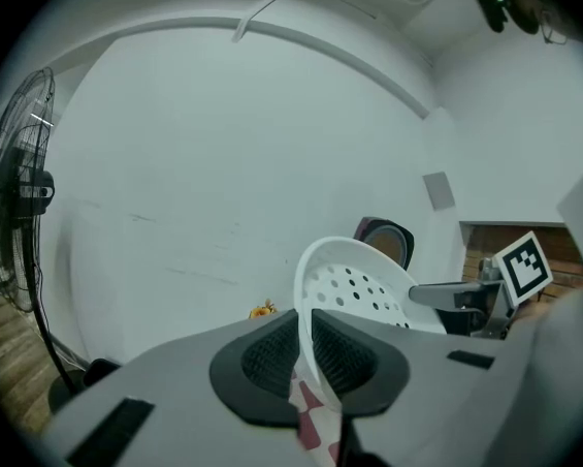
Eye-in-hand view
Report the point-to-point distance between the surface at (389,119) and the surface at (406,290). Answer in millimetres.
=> 933mm
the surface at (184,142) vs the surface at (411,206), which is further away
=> The surface at (411,206)
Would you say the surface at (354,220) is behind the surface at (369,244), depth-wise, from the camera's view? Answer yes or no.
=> Yes
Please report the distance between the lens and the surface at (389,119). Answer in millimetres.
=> 649mm
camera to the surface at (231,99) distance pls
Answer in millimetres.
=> 484mm
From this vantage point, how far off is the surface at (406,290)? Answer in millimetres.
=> 175mm
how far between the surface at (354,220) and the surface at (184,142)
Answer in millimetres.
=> 725mm
